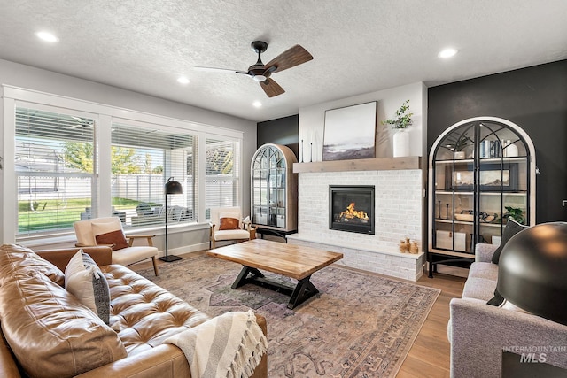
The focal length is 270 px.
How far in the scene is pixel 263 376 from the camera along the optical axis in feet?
4.30

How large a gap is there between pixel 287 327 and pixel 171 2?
284cm

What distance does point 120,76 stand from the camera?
3.61 meters

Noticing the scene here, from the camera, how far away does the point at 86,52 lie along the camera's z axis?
116 inches

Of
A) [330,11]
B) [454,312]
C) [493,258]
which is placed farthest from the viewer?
[493,258]

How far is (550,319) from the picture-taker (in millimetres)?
545

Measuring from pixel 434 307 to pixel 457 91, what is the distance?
2847 millimetres

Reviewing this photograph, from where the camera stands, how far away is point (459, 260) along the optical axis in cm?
346

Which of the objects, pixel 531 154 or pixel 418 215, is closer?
pixel 531 154

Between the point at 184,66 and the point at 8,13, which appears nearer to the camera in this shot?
the point at 8,13

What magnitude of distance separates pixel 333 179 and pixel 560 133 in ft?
9.18

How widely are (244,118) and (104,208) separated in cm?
319

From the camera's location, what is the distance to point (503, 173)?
3244 millimetres

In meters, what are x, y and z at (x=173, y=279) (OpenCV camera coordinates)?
(-1.45, 1.19, 3.58)

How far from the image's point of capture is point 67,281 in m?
1.54

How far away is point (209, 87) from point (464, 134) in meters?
3.53

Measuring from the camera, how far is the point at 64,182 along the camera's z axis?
3656mm

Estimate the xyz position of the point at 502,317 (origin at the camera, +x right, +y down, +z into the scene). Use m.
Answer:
(1.09, 0.64, 1.35)

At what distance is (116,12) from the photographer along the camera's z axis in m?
2.26

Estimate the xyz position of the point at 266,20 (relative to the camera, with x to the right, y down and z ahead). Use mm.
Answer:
(-150, -1457, 2355)

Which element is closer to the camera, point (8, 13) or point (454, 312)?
point (454, 312)

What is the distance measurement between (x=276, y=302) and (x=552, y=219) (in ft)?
11.0

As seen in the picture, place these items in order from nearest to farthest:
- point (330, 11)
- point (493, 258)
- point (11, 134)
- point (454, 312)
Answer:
point (454, 312) < point (330, 11) < point (493, 258) < point (11, 134)
